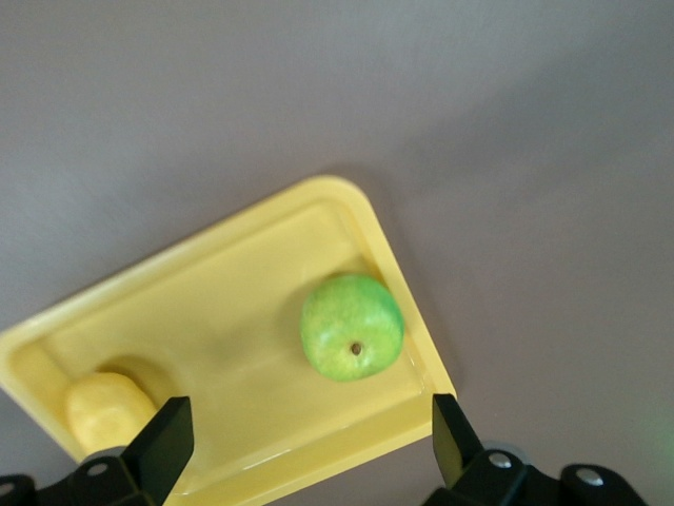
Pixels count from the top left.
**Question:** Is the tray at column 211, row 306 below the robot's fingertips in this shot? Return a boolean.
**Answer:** False.

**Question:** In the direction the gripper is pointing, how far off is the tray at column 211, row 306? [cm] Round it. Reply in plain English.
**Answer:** Looks like 19 cm.

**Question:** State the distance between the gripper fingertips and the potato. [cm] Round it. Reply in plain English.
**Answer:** The fingertips are 25 cm from the potato.

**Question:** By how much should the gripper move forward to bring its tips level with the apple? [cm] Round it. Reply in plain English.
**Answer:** Approximately 14 cm.

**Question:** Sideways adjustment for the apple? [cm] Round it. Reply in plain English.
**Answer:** Approximately 2 cm right.

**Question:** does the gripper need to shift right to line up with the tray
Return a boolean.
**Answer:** False

